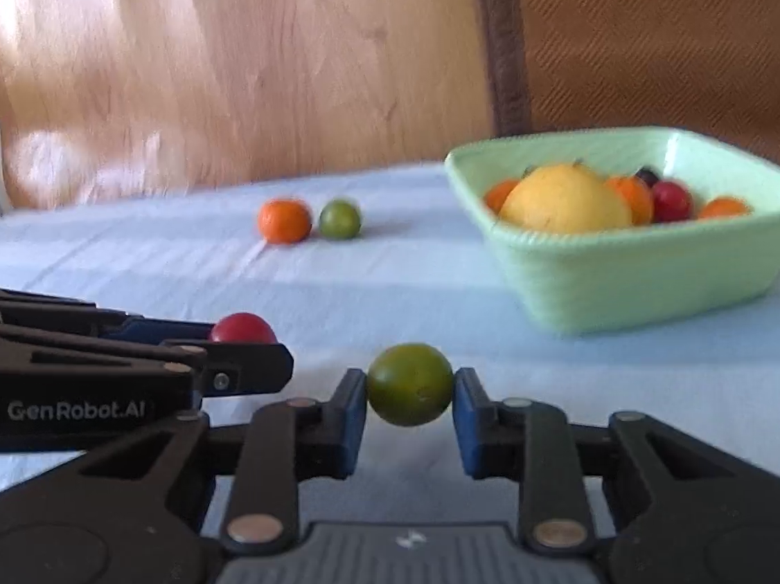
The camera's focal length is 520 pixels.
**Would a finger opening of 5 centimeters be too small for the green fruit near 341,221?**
no

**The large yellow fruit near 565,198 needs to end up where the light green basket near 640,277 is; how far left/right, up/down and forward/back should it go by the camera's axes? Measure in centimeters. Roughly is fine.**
right: 2 centimeters, then down: 3 centimeters, then back: 2 centimeters

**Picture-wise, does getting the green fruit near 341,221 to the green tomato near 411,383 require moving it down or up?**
down

